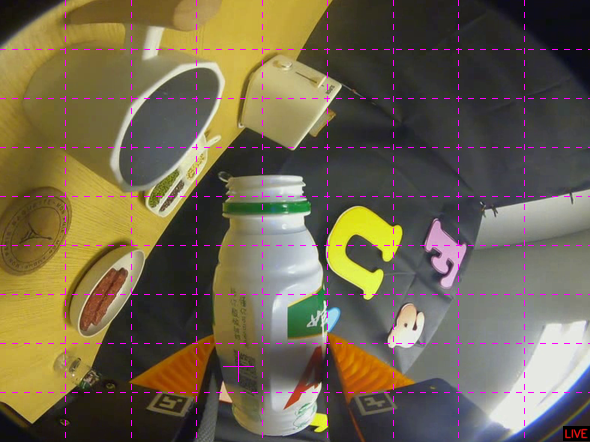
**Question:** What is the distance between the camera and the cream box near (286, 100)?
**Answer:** 447mm.

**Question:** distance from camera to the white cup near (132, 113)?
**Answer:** 67mm.

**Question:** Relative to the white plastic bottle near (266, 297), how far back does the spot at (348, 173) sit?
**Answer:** 858mm.

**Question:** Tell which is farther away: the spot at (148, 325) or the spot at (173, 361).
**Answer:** The spot at (148, 325).

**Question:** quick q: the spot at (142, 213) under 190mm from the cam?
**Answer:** Nope.

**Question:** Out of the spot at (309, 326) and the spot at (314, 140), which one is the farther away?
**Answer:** The spot at (314, 140).

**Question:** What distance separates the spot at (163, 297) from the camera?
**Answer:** 637mm.

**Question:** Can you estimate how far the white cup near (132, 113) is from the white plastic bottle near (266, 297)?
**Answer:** 95mm.

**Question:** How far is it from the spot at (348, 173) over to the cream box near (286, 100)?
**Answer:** 552mm.

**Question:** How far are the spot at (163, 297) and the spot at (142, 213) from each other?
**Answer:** 385mm.

